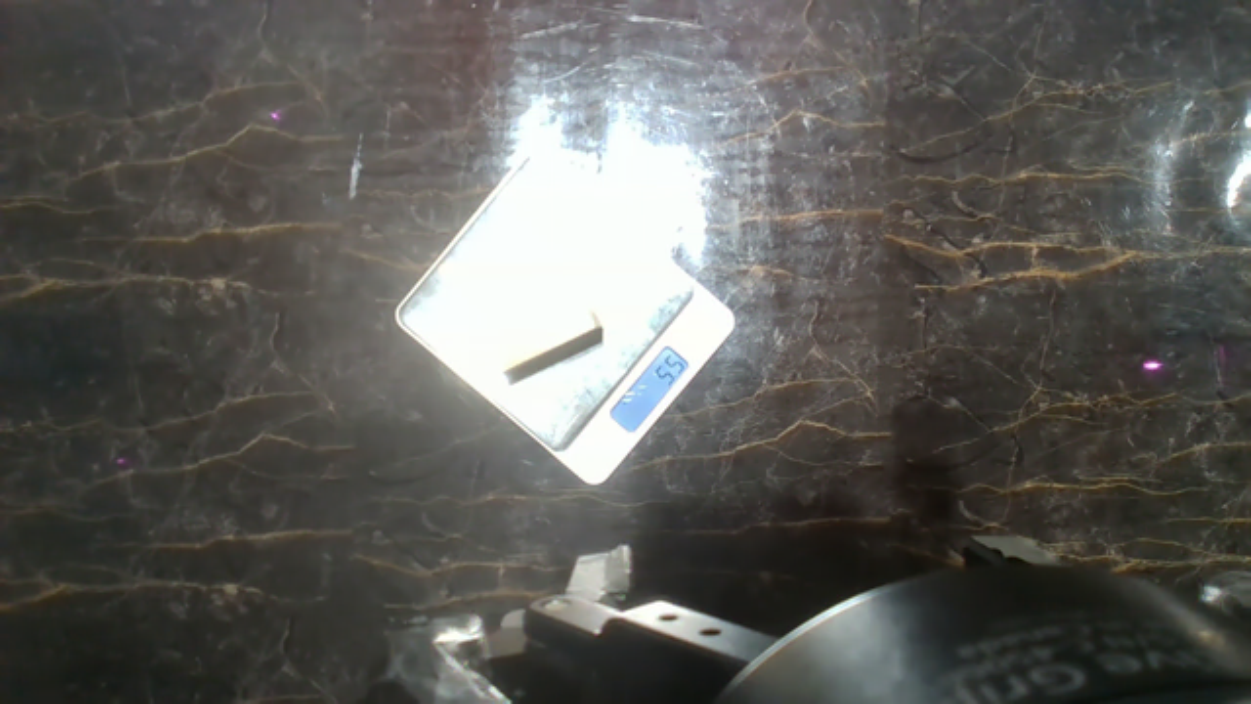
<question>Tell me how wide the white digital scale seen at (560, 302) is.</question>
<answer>Around 12.8 cm</answer>
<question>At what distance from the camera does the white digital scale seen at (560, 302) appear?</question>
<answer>Around 41.9 cm</answer>
